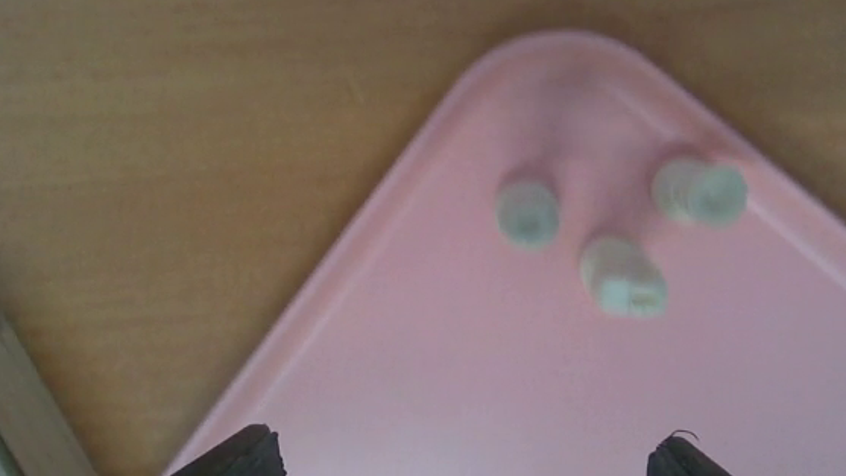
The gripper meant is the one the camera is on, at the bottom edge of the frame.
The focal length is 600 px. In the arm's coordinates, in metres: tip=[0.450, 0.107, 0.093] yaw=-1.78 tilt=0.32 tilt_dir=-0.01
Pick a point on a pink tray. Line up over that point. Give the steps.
Pink tray: at (470, 420)
Where the gripper would land: (488, 338)
Offset right in the picture: about -0.005 m
Offset up in the picture: about -0.026 m
Picture right, in the arm's axes = (cos(yaw), sin(yaw)) = (cos(-1.78), sin(-1.78)) = (-0.208, -0.978)
Picture up, in the arm's axes = (-sin(yaw), cos(yaw)) = (0.978, -0.208)
Move = offset right * picture right + offset up * picture up = -0.005 * (-0.208, -0.978) + (-0.026) * (0.978, -0.208) = (-0.024, 0.010) m
Target = tip + move = (0.450, 0.107) + (-0.024, 0.010) = (0.426, 0.117) m
Length of the move = sqrt((-0.024)^2 + 0.010^2) = 0.026 m
Lined up before moving (within 0.02 m)? 0.026 >= 0.02, so no
